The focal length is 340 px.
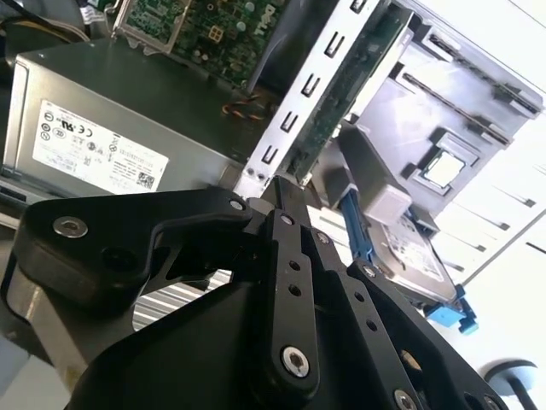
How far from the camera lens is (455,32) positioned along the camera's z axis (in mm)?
310

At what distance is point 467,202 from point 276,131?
12.85 inches

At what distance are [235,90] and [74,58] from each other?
15.2cm

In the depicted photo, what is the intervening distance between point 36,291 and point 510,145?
0.405 meters

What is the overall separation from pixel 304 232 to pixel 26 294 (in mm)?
84

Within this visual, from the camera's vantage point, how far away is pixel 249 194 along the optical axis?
208 millimetres

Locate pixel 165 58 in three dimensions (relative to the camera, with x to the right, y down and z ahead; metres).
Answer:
(-0.098, -0.134, 0.309)

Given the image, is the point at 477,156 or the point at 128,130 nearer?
the point at 128,130

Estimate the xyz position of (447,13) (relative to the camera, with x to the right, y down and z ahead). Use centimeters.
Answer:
(15.9, -17.4, 30.4)

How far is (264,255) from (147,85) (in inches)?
7.53

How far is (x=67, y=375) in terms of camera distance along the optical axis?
6.2 cm

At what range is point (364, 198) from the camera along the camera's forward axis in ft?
0.835

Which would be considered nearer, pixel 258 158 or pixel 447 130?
pixel 258 158

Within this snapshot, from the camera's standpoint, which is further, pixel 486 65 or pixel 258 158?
pixel 486 65

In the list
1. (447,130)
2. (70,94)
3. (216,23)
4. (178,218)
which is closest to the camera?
(178,218)

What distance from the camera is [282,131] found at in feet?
0.614

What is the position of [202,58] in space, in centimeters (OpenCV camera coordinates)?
(-6.5, -13.6, 31.2)

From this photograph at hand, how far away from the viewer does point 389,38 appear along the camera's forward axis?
0.817 feet

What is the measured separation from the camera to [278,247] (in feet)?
0.316

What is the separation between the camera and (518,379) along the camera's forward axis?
1.893 metres

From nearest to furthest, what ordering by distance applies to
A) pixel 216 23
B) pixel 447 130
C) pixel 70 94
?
pixel 70 94, pixel 216 23, pixel 447 130

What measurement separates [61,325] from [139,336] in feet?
0.052

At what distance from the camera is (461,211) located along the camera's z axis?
1.362ft
